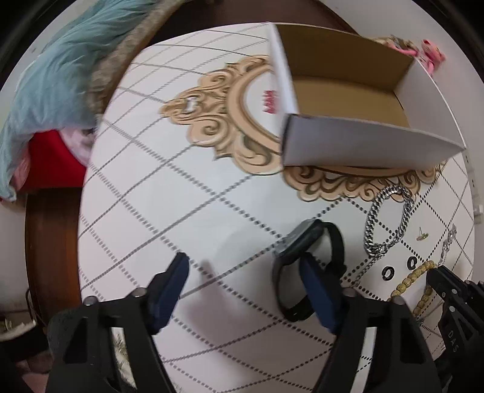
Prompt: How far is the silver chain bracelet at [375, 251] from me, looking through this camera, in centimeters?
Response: 12.5 centimeters

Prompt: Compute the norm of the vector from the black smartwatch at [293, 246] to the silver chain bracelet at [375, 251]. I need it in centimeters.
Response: 8.6 centimeters

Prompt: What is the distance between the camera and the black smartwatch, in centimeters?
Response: 10.7 centimeters

